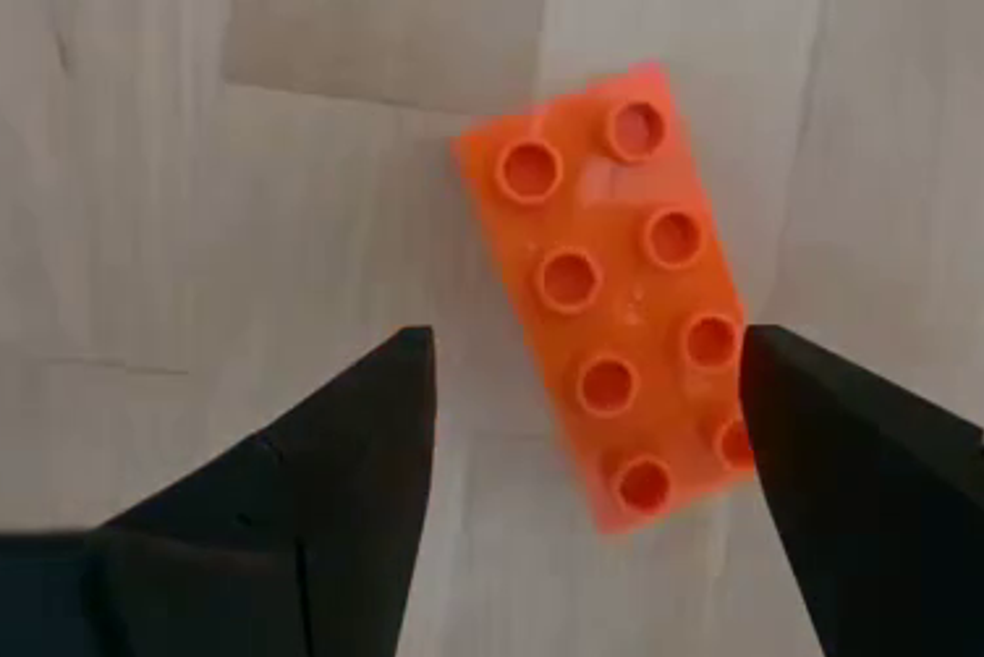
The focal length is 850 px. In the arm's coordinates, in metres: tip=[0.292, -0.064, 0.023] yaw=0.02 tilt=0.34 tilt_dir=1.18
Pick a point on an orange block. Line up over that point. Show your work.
Orange block: pixel (621, 299)
Going straight down, the gripper lands at: (566, 339)
Error right in the picture ~ 0.008 m
Error up in the picture ~ 0.006 m
Picture right, in the arm's axes = (cos(yaw), sin(yaw)) = (cos(0.02), sin(0.02)) = (1.000, 0.020)
Picture up, in the arm's axes = (-sin(yaw), cos(yaw)) = (-0.020, 1.000)
Move = error right * picture right + error up * picture up = 0.008 * (1.000, 0.020) + 0.006 * (-0.020, 1.000) = (0.008, 0.006) m
Target = tip + move = (0.292, -0.064) + (0.008, 0.006) = (0.300, -0.058) m
Length of the move = sqrt(0.008**2 + 0.006**2) = 0.010 m
Already lined up (within 0.02 m)? 0.010 < 0.02, so yes
